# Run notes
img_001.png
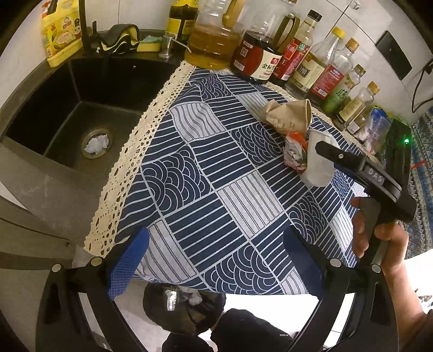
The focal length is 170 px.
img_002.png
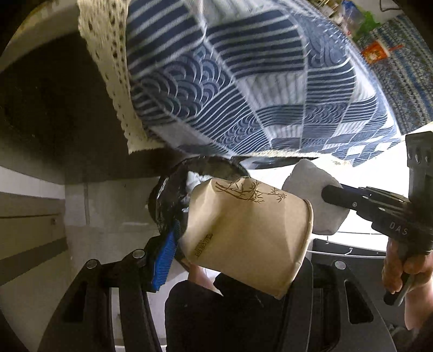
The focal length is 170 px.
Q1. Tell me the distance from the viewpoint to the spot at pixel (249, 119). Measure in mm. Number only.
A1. 231

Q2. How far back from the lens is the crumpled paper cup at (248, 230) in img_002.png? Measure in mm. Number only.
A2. 81

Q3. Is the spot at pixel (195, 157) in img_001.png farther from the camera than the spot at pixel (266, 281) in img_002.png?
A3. yes

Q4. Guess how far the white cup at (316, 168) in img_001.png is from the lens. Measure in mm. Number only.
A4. 210

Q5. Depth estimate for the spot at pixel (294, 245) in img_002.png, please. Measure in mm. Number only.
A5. 69

